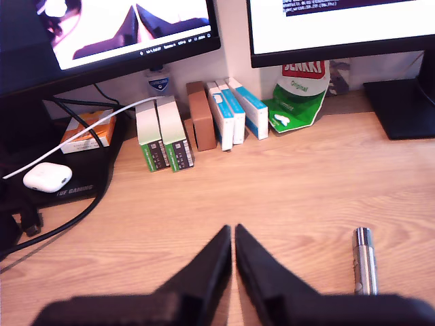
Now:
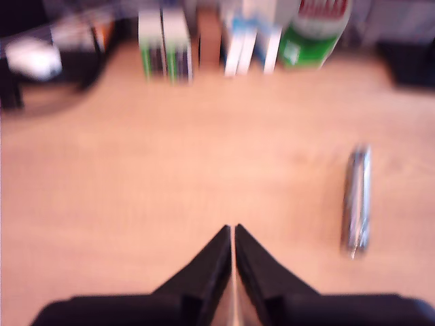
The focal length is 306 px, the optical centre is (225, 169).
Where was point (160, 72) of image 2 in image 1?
[162, 160]
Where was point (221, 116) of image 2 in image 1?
[224, 199]
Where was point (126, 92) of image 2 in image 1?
[133, 187]
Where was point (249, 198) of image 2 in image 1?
hidden
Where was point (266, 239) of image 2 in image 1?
out of view
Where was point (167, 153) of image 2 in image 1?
[178, 253]
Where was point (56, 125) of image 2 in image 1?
[73, 237]
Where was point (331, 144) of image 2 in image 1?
[334, 215]
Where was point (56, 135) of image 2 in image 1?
[74, 249]
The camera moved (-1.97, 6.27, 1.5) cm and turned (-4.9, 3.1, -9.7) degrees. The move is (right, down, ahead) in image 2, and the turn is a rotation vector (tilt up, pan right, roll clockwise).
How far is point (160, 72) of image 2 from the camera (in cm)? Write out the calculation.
Match in image 1: (162, 160)
Lens distortion: small
Corrected for the turn = (162, 160) rotated by (4.9, -3.1, 9.7) degrees = (149, 121)
Shift in y = 121 - 72 = 49 px
Pixels from centre = 121 - 169 = -48 px
Depth = (focal length × move down - pixels from centre × move ahead) / shift = (306 × 6.27 - (-48) × 1.5) / 49 = (1918.62 - (-72)) / 49 = 1990.62 / 49 = 40.6 cm
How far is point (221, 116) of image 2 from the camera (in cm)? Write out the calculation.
Match in image 1: (224, 199)
Lens distortion: small
Corrected for the turn = (224, 199) rotated by (4.9, -3.1, 9.7) degrees = (205, 171)
Shift in y = 171 - 116 = 55 px
Pixels from centre = 171 - 169 = 2 px
Depth = (focal length × move down - pixels from centre × move ahead) / shift = (306 × 6.27 - 2 × 1.5) / 55 = (1918.62 - 3) / 55 = 1915.62 / 55 = 34.8 cm
